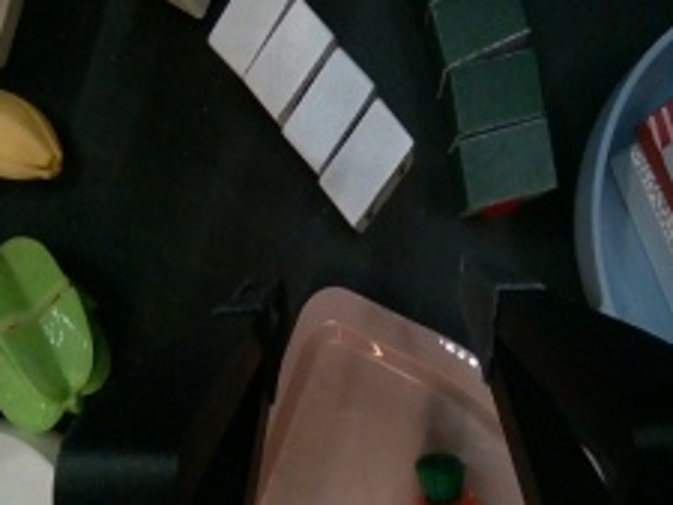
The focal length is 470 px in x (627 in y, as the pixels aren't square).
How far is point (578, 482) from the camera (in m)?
0.104
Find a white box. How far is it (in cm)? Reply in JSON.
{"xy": [339, 94], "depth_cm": 19.2}
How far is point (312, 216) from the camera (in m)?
0.227
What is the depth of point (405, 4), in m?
0.227
